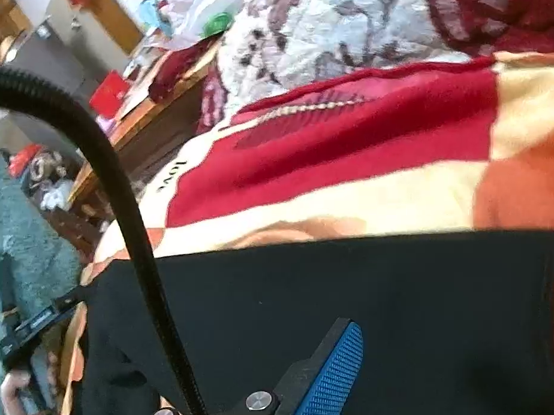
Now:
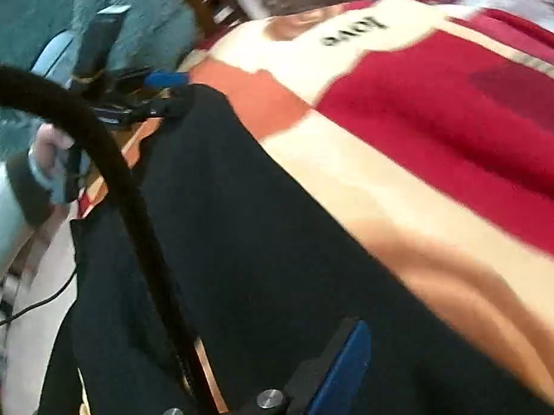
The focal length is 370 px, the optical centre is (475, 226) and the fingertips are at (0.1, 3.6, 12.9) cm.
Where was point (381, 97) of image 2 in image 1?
[197, 192]
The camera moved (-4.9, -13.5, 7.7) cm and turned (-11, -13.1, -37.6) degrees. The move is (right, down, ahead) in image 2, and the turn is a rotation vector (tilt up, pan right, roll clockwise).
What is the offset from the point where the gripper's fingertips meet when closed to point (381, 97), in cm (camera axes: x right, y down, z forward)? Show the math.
In image 1: (197, 192)
Lens distortion: too large to triangulate
Estimated depth: about 21.6 cm
Right of the camera: about -5.9 cm
Down from the camera: about -8.1 cm
From the fingertips = (right, down, depth) - fingertips = (-5.9, -8.1, 21.6) - (0.1, 3.6, 12.9) = (-6.0, -11.7, 8.7) cm
If I closed now, would that point be between the fingertips? no
